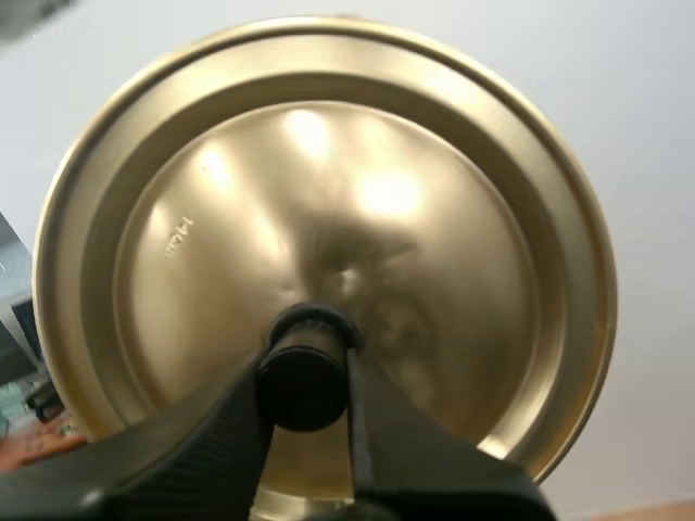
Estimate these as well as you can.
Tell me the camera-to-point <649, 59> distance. 372 millimetres
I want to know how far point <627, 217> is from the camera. 404 millimetres
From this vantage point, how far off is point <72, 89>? 442 millimetres
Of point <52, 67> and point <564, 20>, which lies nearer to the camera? point <564, 20>
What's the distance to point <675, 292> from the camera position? 425 millimetres
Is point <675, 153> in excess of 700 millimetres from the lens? nope
